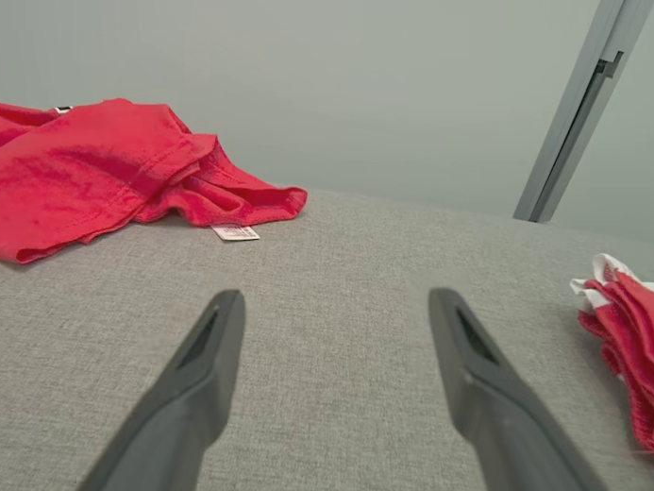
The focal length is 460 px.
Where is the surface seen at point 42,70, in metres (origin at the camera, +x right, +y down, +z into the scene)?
(-0.397, -0.245, 0.675)

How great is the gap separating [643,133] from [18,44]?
89.8cm

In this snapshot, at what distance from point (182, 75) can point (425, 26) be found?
33.6cm

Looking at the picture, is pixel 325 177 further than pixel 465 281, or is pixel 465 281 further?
pixel 325 177

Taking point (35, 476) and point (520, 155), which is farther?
point (520, 155)

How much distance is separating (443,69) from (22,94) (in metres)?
0.602

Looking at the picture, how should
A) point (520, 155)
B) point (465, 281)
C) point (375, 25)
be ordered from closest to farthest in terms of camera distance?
1. point (465, 281)
2. point (375, 25)
3. point (520, 155)

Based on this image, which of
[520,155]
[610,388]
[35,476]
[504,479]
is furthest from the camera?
[520,155]

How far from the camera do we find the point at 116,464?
0.063 m

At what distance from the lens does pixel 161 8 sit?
0.626 metres

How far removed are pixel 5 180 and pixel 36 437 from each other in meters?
0.193

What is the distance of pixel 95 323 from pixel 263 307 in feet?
0.276

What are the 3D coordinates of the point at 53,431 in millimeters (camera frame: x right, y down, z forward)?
(-108, 74, 183)

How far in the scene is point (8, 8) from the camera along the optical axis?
2.087 ft

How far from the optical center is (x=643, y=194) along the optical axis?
2.345 feet

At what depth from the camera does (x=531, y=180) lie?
28.18 inches

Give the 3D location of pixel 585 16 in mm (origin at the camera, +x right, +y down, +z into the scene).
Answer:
(336, -297, 593)

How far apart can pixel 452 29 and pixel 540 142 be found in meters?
0.210

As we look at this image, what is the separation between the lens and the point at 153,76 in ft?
2.201

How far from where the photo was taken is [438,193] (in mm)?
729

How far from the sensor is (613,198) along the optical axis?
2.374ft

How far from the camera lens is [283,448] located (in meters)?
0.186
